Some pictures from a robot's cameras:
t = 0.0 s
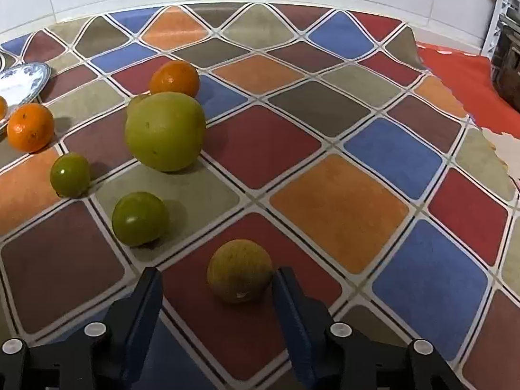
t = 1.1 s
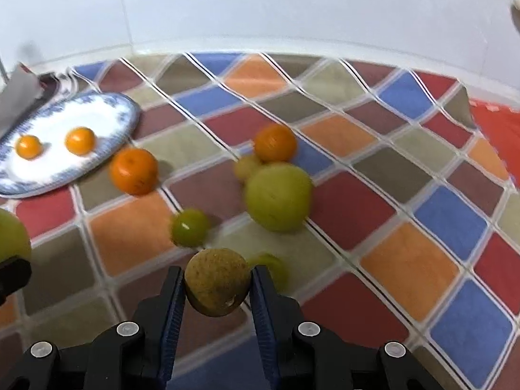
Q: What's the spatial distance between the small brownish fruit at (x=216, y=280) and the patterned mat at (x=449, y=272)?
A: roughly 18.9 centimetres
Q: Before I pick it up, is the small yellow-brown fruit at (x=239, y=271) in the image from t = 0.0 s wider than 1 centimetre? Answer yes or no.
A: yes
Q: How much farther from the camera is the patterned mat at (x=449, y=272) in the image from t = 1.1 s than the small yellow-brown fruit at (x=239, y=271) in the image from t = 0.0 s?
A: 5.0 centimetres
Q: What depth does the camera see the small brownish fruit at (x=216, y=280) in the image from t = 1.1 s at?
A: roughly 11.1 centimetres
